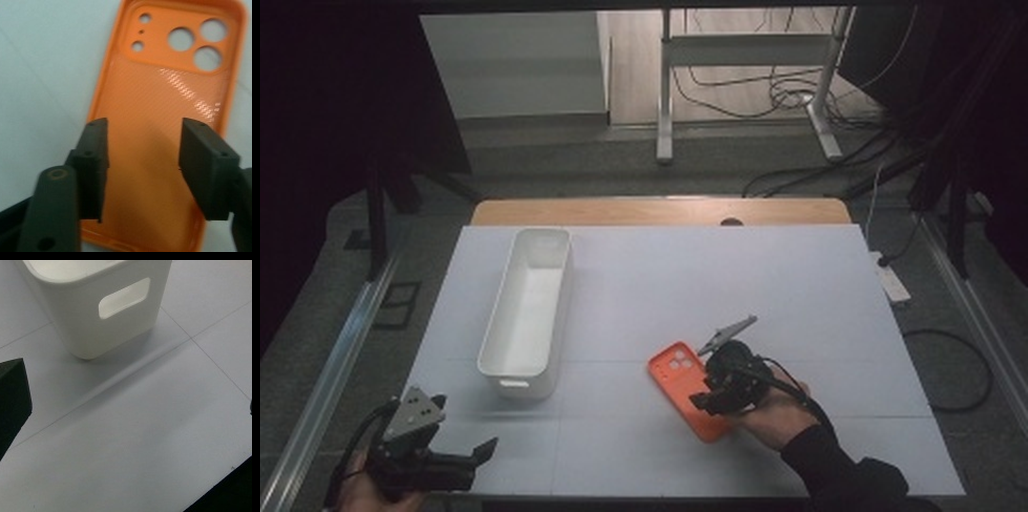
does the case at pixel <169, 89> exceed 3in in distance from the camera
Answer in JSON.
Answer:
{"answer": true}
How much distance separates the camera from the spot at pixel <131, 108>? Answer in inches. Round it. Answer in JSON.
Answer:
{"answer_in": 6}
Let me know the depth of the spot at pixel <71, 93>. Answer in inches. Round it. Answer in JSON.
Answer:
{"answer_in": 6}
Give the depth of the spot at pixel <232, 84> relative to the camera. Answer in inches. Round it. Answer in JSON.
Answer:
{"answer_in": 5}
Tell me the distance between the camera and the spot at pixel <139, 110>. Answer in inches. Round it. Answer in JSON.
Answer:
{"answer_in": 5}
